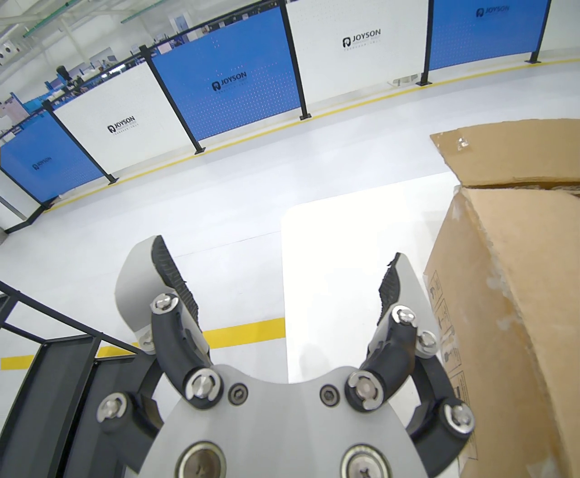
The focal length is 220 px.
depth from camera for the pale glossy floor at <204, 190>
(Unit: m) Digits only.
2.10
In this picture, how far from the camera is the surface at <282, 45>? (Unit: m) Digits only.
2.11
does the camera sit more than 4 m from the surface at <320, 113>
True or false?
False.
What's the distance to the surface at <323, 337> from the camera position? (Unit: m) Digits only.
0.30
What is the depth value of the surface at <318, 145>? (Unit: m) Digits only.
2.07
